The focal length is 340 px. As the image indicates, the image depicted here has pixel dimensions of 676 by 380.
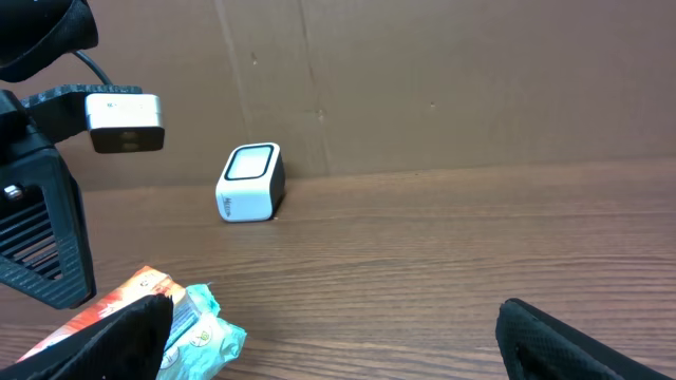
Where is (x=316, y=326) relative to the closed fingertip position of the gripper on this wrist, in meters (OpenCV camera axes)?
(-0.018, 0.098, 0.233)

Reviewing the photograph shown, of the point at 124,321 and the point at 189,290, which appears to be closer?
the point at 124,321

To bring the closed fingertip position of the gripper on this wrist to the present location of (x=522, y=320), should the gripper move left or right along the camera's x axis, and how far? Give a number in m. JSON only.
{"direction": "right", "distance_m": 0.046}

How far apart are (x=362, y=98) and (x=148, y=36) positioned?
1.305ft

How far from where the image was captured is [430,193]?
1.757 ft

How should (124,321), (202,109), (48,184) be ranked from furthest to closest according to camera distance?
1. (202,109)
2. (48,184)
3. (124,321)

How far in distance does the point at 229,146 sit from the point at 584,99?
0.61m

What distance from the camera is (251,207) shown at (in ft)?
1.71

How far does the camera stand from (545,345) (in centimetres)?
7.4

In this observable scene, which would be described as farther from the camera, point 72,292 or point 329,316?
point 329,316

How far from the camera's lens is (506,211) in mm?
458

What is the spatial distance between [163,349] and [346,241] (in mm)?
364

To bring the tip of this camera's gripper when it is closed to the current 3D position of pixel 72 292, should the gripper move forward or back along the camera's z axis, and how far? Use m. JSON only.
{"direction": "forward", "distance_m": 0.079}

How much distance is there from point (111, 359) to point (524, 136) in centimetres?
61.0

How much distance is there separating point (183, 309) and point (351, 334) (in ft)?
0.53

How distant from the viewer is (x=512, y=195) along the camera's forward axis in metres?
0.49

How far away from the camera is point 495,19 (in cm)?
48.9

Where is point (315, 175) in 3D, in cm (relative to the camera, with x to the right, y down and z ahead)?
(-3.8, -2.5, 66.3)

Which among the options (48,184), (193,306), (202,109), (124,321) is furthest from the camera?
(202,109)

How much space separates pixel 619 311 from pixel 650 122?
374 mm

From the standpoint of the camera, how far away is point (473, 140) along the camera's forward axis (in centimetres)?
57.2

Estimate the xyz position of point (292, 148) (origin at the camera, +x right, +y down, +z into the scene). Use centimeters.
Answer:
(-8.1, -7.6, 64.7)

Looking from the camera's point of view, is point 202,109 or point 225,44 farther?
point 202,109

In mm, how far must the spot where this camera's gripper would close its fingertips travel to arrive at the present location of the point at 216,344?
126

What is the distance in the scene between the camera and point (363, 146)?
616 mm

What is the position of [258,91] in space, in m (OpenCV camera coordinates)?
(-0.137, -0.174, 0.609)

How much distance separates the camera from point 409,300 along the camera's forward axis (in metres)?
0.34
